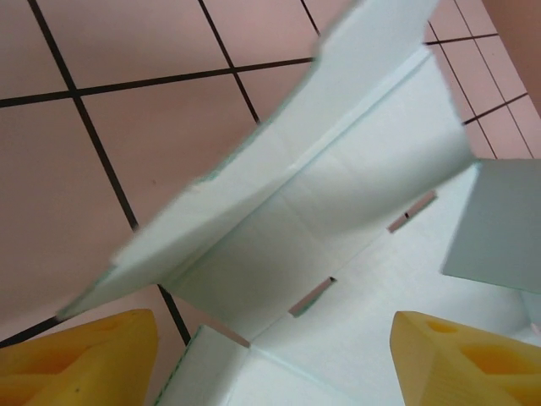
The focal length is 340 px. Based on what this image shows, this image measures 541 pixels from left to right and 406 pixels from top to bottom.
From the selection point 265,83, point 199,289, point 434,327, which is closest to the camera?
point 434,327

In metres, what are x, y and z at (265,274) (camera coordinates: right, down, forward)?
(-0.001, 0.022, 0.105)

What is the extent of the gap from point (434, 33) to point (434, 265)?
0.38 metres

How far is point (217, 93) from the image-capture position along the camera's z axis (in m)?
0.21

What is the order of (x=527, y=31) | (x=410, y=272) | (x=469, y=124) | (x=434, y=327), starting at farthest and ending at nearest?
(x=527, y=31) > (x=469, y=124) > (x=410, y=272) > (x=434, y=327)

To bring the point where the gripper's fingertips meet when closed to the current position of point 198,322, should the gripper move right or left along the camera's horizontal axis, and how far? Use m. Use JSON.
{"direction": "left", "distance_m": 0.038}

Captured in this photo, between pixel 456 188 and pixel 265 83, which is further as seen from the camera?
pixel 265 83

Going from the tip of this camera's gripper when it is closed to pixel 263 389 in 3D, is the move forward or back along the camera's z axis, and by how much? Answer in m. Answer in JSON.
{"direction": "forward", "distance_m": 0.031}

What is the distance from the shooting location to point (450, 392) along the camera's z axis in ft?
0.21

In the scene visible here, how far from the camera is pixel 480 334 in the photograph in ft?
0.25

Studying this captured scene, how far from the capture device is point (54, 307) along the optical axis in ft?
0.47

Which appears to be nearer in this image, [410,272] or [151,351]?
[151,351]

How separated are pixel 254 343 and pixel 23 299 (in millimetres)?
99

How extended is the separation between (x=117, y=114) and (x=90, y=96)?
16 millimetres

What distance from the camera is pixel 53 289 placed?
5.64 inches

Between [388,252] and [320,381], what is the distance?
65 millimetres

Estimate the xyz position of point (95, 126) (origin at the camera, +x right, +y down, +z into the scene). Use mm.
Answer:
(-89, -40, 170)

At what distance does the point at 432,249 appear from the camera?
0.12 metres

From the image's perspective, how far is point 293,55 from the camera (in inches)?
10.19

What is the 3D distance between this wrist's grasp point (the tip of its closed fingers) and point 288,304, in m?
0.02

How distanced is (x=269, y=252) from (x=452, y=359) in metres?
0.05

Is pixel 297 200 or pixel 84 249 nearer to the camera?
pixel 297 200

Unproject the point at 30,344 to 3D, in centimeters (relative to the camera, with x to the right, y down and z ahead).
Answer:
(-5.0, 2.9, 7.0)

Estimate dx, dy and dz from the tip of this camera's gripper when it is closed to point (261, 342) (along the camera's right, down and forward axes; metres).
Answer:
(-0.004, 0.015, 0.025)

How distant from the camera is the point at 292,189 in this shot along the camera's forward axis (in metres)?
0.09

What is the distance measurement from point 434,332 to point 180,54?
7.97 inches

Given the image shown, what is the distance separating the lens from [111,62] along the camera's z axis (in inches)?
7.20
